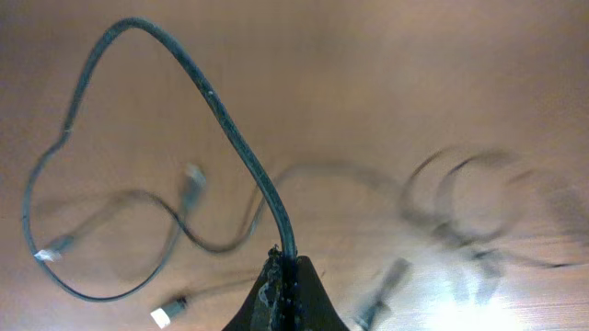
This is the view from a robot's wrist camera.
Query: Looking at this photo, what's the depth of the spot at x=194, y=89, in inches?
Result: I'd say 13.0 in.
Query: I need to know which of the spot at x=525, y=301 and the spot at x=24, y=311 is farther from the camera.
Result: That would be the spot at x=525, y=301.
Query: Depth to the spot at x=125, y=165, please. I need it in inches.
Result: 12.3 in, roughly.
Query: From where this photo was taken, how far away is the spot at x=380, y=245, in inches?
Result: About 13.4 in.
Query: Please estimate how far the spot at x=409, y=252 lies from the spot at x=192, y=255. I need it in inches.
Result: They're about 9.5 in apart.
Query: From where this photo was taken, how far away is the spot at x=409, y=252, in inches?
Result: Approximately 13.5 in.
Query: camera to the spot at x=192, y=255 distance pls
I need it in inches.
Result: 12.3 in from the camera.
